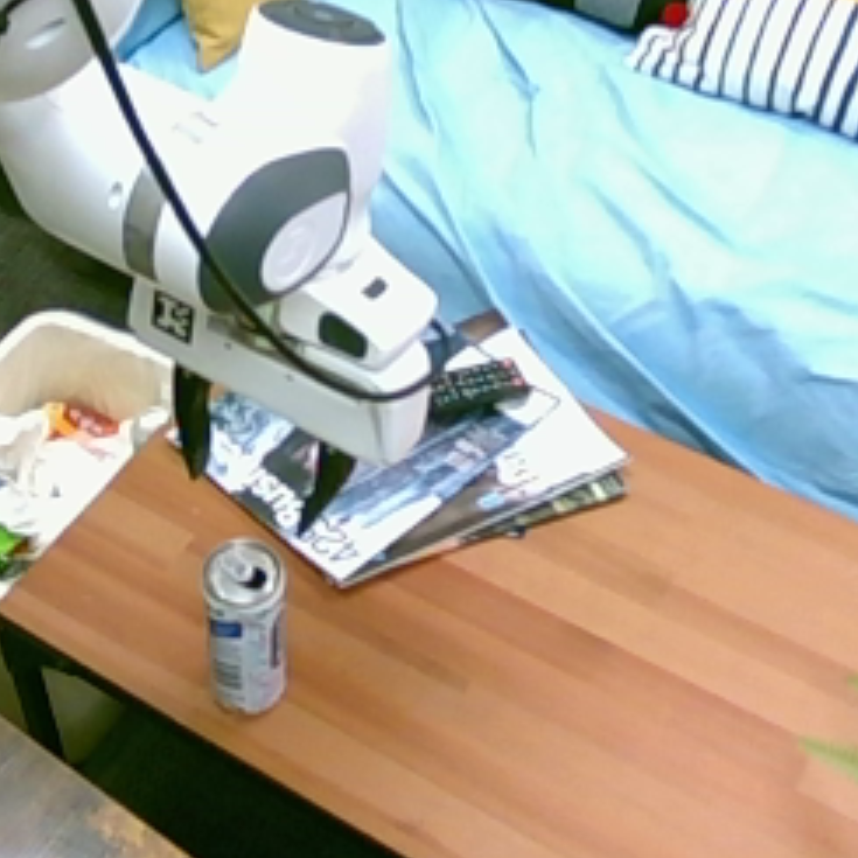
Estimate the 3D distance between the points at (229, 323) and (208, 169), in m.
0.200
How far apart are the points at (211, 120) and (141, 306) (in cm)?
22.7
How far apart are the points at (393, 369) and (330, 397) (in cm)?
5.2
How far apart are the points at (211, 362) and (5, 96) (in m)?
0.381
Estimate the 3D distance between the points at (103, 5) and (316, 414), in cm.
40.4
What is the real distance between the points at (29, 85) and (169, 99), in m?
0.206
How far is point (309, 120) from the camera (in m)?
0.677
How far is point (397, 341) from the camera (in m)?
0.763
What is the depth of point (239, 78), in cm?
67.9
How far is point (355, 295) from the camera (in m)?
0.768
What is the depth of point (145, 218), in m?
0.660
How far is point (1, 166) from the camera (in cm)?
69.6
